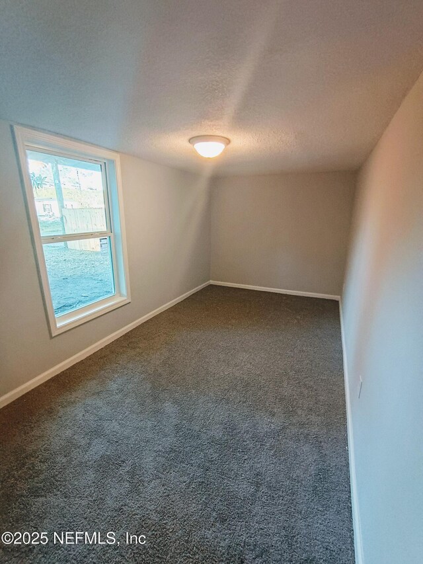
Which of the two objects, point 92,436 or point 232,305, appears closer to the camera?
point 92,436

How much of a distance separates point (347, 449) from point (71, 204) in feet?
10.1

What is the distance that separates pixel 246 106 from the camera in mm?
1530

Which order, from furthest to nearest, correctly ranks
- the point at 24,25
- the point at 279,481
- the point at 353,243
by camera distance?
1. the point at 353,243
2. the point at 279,481
3. the point at 24,25

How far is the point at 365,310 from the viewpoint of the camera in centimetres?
192

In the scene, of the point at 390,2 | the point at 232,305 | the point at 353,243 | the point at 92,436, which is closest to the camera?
the point at 390,2

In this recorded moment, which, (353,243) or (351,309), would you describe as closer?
(351,309)

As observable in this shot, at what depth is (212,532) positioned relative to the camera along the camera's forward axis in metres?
1.29

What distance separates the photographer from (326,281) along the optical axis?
176 inches

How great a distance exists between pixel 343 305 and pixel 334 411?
2.02 metres

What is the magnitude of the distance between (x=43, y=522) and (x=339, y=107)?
2.77 meters

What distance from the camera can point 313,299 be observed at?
4492 mm

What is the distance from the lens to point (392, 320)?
1200mm

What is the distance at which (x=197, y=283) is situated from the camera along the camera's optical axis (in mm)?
4898

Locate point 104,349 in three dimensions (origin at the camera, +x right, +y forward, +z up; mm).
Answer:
(-1201, 2908, -758)

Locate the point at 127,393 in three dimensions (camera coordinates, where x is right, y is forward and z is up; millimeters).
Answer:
(-731, 2242, -963)

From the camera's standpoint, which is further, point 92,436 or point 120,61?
point 92,436

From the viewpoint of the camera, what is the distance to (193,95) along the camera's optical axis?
1398 mm

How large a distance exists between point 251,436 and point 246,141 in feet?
7.80

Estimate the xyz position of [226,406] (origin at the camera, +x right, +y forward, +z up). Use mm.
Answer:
(122, 2113, -1016)

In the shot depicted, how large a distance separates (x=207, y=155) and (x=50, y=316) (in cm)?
206

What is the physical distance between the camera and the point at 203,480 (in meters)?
1.53

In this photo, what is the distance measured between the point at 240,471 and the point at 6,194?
2.53m
